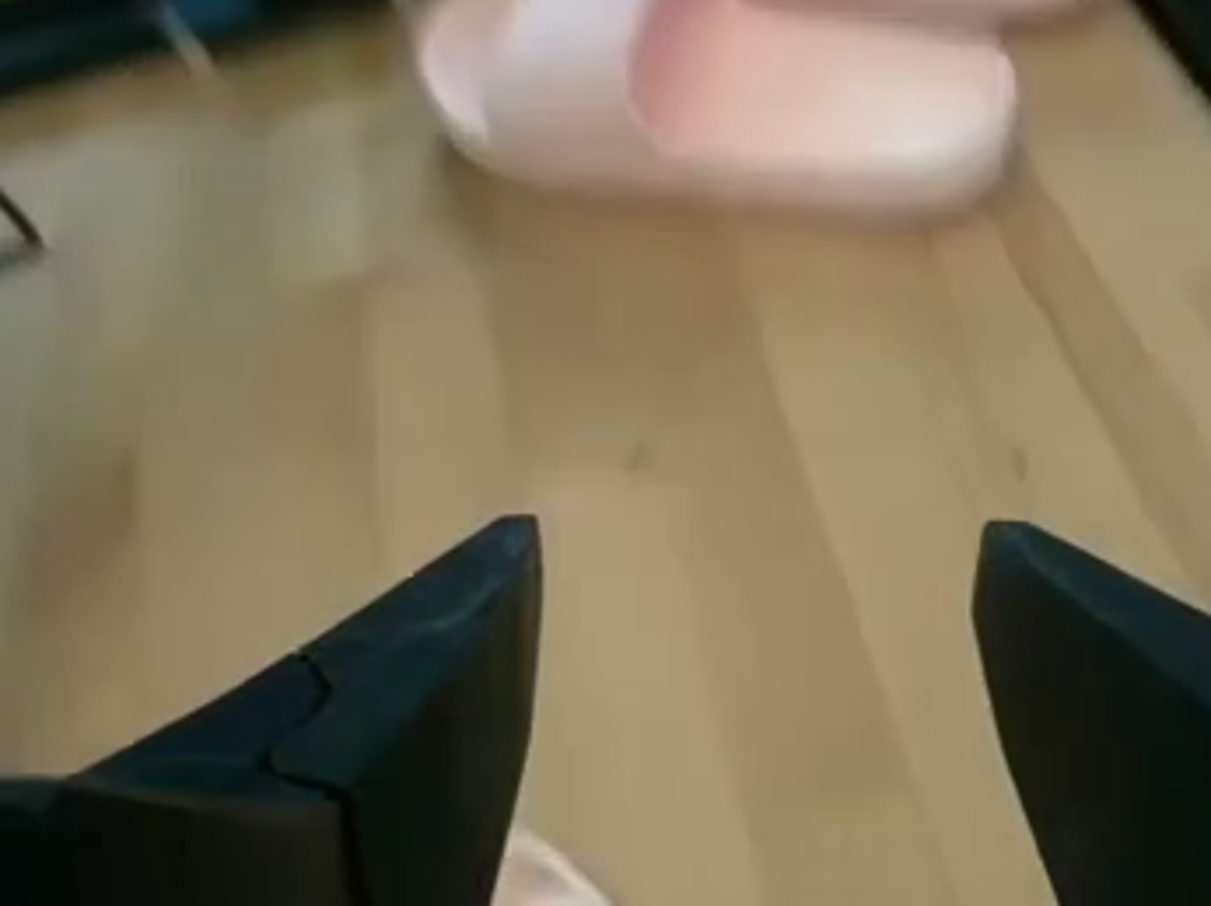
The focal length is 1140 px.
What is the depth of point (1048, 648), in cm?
8.6
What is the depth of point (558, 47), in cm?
42.5
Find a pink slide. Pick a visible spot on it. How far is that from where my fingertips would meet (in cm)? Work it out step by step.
Where the fingertips would meet: at (751, 577), depth ≈ 11.0 cm
Pink slide: at (642, 85), depth ≈ 42.3 cm
Ahead = object depth - fingertip depth = 42.3 - 11.0 = 31.3 cm
Right of the fingertips ≈ -1.2 cm
Down from the fingertips ≈ -12.9 cm
Total distance = √(ahead² + right² + down²) = √(31.3² + (-1.2)² + (-12.9)²) = 33.9 cm
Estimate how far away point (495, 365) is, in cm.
42.2
